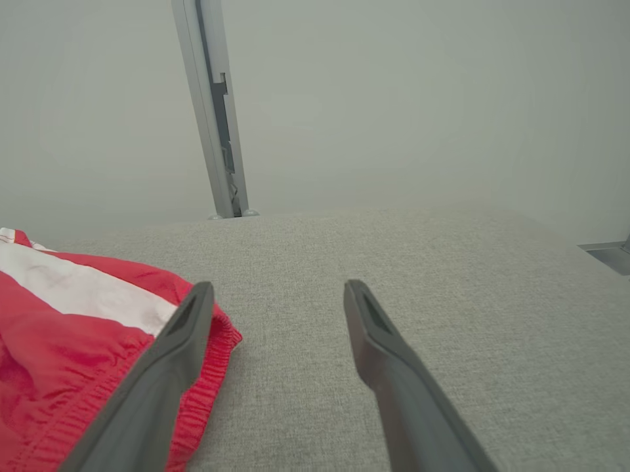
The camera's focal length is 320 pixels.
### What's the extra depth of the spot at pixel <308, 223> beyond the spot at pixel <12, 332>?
Roughly 204 mm

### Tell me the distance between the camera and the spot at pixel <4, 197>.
Roughly 580 mm

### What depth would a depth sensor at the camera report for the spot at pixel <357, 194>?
Roughly 720 mm

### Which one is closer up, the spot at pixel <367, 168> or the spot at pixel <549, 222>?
The spot at pixel <367, 168>

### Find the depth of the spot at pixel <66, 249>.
Roughly 318 mm

